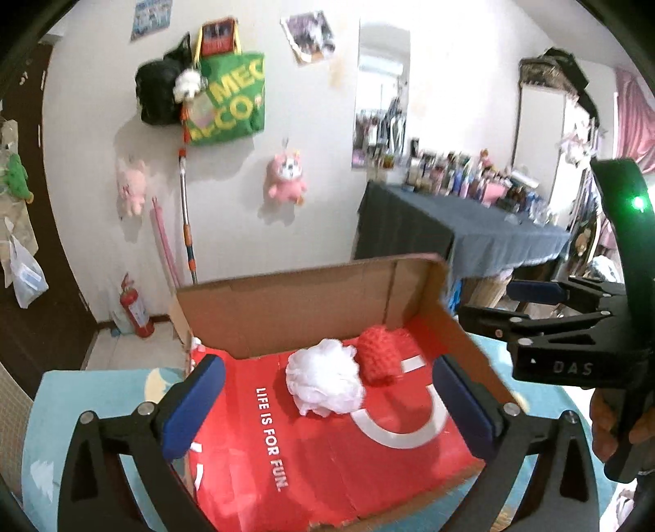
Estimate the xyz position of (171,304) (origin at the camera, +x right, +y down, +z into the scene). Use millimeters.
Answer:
(-178, 23, 245)

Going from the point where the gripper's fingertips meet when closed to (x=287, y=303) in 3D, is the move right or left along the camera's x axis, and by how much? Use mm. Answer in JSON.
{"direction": "left", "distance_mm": 51}

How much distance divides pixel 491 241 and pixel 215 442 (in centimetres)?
97.9

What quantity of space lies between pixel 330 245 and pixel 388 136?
2.265 feet

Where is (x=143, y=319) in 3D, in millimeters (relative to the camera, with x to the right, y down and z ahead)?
(-1086, 211, 1180)

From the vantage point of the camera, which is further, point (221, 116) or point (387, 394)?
point (221, 116)

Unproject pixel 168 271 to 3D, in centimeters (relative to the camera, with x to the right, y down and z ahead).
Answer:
(-87.1, -6.8, 117.1)

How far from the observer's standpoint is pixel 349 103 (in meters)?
0.973

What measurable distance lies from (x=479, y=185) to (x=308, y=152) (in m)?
0.933

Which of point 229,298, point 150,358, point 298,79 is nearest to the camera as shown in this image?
point 229,298

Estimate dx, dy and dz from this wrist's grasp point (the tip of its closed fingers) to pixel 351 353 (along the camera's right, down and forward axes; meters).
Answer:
(0.029, 0.053, 0.177)

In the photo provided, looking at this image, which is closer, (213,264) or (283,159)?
(283,159)

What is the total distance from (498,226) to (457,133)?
2.498 ft

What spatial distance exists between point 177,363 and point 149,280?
0.494 m

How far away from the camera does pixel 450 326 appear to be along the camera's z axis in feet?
1.076

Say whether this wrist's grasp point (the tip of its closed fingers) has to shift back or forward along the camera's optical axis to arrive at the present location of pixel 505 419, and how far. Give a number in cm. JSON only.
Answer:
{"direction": "back", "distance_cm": 7.4}

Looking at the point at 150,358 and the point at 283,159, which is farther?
the point at 150,358

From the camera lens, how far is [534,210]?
1.039 metres

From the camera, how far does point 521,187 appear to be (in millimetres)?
1102

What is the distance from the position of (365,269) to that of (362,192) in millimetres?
1067

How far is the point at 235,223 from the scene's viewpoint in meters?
1.167

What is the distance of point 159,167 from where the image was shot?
0.875 meters

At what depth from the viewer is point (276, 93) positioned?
86.6 cm

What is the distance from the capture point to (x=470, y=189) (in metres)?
1.157

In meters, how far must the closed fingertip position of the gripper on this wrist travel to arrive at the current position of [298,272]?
0.172

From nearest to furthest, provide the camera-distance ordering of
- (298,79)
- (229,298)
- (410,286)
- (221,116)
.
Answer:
(229,298) < (410,286) < (221,116) < (298,79)

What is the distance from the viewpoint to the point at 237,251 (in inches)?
49.28
